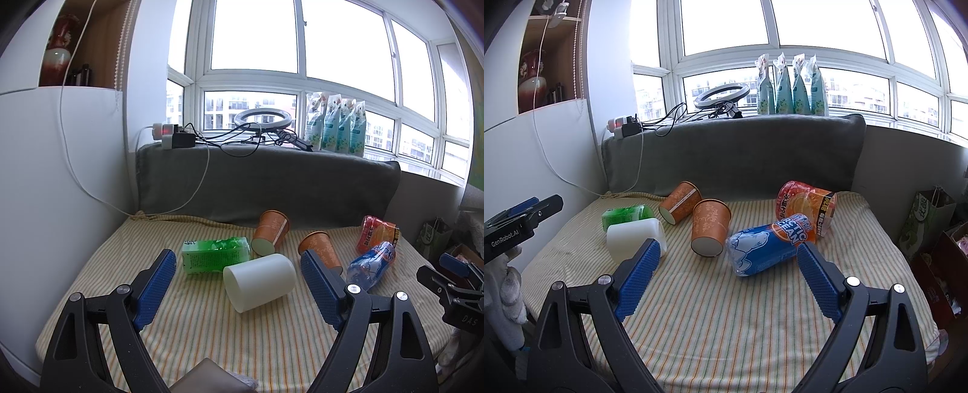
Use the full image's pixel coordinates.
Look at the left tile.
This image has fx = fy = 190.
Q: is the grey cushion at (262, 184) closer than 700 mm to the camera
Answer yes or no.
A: yes
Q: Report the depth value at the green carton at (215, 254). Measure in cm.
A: approx. 30 cm
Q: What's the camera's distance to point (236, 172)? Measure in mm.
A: approx. 477 mm
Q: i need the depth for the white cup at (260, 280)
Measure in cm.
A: approx. 23 cm
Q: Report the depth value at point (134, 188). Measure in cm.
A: approx. 53 cm
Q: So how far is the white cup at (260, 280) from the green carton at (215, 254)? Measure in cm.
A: approx. 10 cm
